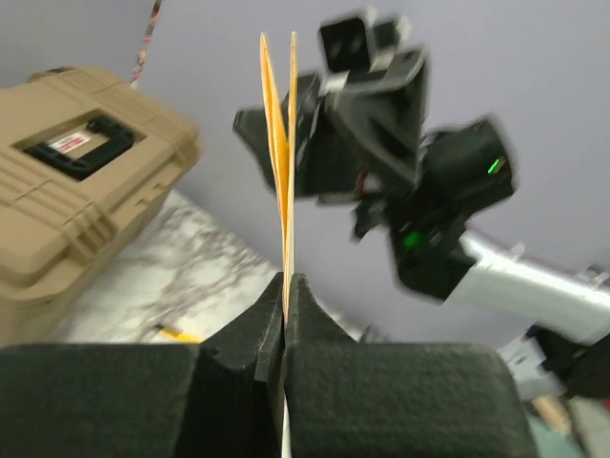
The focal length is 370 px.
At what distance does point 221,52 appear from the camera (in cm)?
73.5

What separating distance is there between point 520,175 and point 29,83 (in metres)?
0.760

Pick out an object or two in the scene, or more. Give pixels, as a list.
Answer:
- letter [283, 143]

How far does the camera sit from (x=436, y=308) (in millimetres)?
801

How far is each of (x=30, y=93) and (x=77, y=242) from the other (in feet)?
0.847

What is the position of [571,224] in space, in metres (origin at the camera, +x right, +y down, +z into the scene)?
(0.453, -0.015, 0.637)

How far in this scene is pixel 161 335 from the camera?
1.901 feet

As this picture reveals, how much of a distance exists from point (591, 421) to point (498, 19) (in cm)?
119.8

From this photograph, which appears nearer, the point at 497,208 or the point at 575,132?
the point at 575,132

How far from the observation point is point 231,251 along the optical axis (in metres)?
0.812

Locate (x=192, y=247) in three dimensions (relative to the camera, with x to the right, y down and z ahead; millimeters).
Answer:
(-235, 28, 756)

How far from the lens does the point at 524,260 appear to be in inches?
14.45

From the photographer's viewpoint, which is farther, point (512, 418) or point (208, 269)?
point (208, 269)

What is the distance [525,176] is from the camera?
0.632 m

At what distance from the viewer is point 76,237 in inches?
14.79

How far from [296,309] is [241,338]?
0.076 feet

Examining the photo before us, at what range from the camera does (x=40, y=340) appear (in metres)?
0.474

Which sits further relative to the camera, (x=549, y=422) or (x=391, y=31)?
(x=549, y=422)
